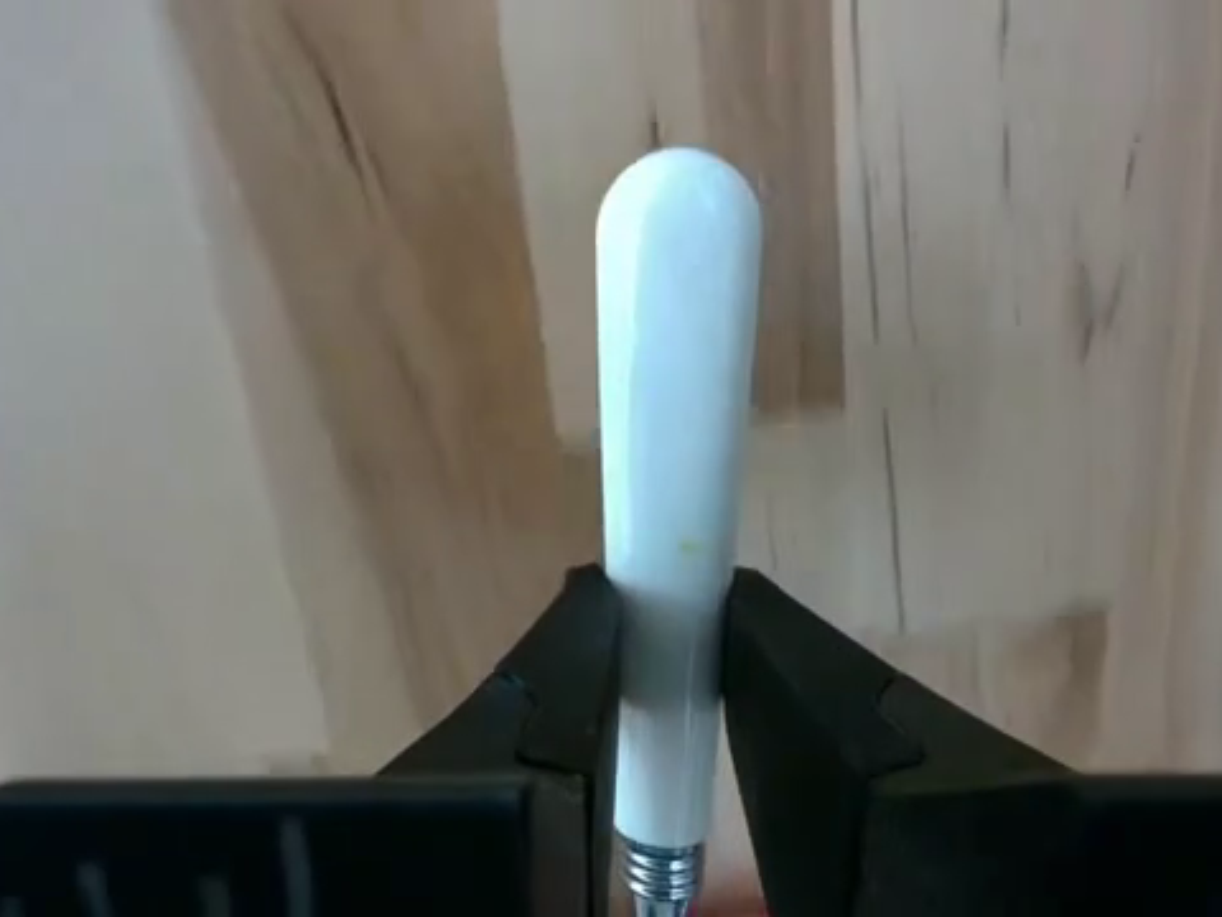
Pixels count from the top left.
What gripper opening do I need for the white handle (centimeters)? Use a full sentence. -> A grasp on the white handle requires a jaw opening of about 1.5 cm.
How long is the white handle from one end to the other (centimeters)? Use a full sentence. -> Measured end to end, the white handle is approximately 8.4 cm.
